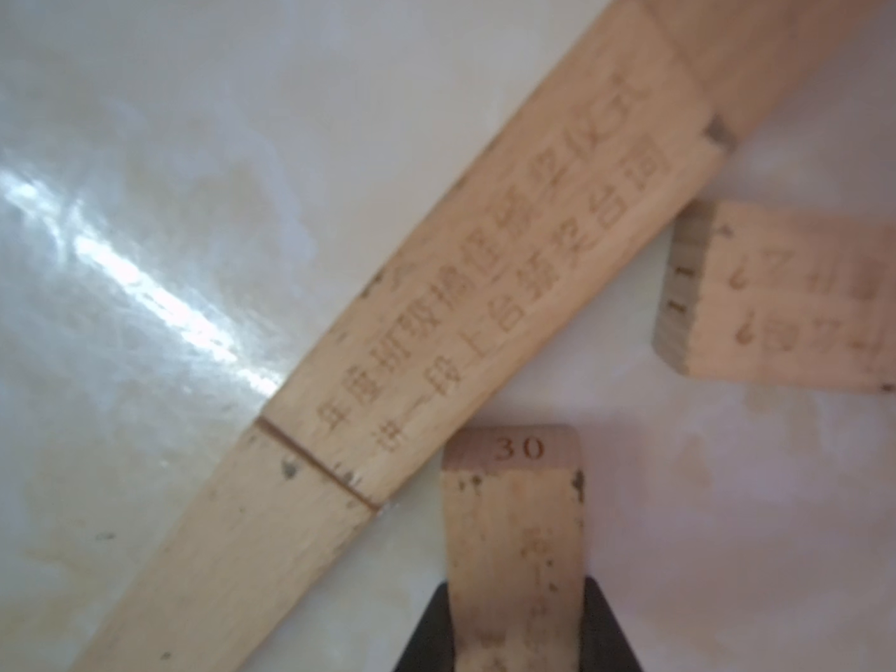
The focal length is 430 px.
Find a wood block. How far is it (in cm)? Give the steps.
Pixel: (511, 472)
Edges: (448, 584), (584, 583)
Size in the image = √((584 − 448)² + (584 − 583)²) = 136 px
Physical size ≈ 2.5 cm
Depth = focal length × physical size ÷ size in the image = 430 × 2.5 ÷ 136 = 7.9 cm
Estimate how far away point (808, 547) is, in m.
0.096
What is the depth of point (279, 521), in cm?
7.3
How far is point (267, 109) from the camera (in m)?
0.068
